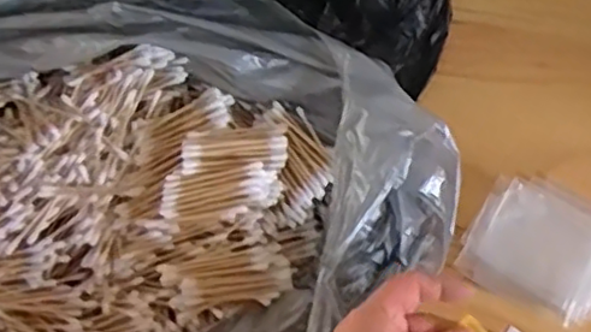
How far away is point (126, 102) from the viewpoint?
0.59 metres

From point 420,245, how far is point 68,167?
0.881ft

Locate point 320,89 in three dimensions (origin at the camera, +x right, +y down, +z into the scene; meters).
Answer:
(0.020, -0.059, 0.557)

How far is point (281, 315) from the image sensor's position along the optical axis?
51.7cm

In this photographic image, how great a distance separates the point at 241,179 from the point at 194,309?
92 millimetres

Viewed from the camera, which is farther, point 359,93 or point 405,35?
point 405,35

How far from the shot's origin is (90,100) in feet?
1.94

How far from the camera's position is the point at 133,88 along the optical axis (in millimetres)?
588

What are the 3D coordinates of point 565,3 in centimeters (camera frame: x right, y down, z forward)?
(25.5, -15.4, 64.4)

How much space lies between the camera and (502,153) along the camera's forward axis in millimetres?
596

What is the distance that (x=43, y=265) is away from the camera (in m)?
0.56

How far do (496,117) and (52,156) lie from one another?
0.35 meters

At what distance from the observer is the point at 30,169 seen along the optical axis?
0.58 metres

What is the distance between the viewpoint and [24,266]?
0.56 metres

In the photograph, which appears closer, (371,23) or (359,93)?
(359,93)

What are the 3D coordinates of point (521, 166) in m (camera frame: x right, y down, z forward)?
(0.190, 0.002, 0.588)

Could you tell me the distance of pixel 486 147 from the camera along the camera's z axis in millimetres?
598

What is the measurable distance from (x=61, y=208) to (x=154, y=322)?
113 mm

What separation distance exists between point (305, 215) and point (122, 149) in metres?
0.15

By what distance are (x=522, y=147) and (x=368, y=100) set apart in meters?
0.17
